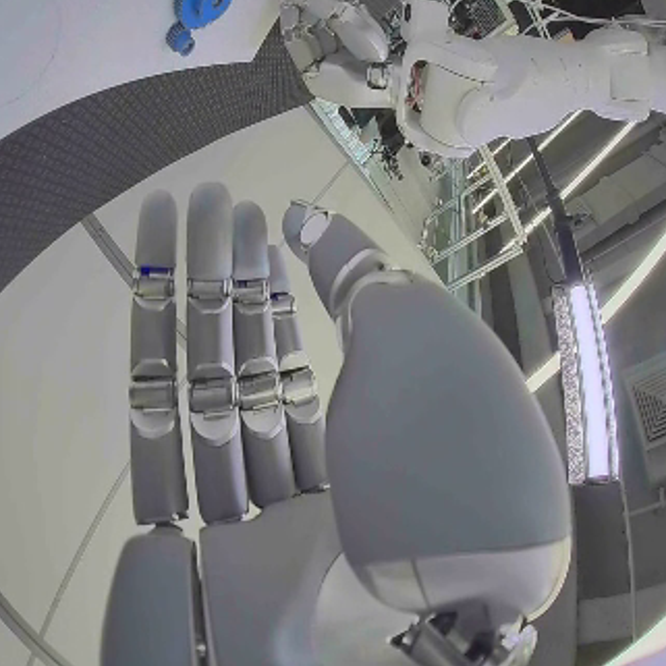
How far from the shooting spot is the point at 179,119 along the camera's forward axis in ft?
0.883

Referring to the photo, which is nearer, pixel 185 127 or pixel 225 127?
pixel 185 127

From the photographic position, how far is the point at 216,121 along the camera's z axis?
1.151 feet

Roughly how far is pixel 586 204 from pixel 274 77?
12.817 ft

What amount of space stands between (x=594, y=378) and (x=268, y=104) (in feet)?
2.639

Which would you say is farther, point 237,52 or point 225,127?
point 225,127

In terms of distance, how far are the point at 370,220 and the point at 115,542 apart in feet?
5.169

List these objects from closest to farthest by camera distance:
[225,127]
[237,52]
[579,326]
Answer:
[237,52], [225,127], [579,326]

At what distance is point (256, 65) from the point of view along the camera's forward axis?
30.8 cm

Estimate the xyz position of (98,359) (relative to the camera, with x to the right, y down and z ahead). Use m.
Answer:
(-0.858, 0.082, 0.824)

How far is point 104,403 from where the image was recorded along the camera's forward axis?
81.9 cm

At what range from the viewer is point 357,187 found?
135.3cm

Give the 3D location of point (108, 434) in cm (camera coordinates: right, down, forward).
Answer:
(-81.0, 29.6, 80.9)

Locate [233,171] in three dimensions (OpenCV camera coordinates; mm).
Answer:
(-442, -568, 1119)

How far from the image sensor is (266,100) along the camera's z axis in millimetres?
434

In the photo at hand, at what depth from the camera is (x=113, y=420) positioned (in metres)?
0.832

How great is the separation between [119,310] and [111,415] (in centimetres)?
32.6

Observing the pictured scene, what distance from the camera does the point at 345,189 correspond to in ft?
4.339

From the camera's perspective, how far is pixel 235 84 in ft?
1.011

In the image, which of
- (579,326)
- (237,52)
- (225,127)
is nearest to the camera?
(237,52)

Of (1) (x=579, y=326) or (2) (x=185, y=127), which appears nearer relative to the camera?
(2) (x=185, y=127)

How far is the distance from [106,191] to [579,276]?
34.77 inches

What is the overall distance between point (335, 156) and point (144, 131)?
122.8cm
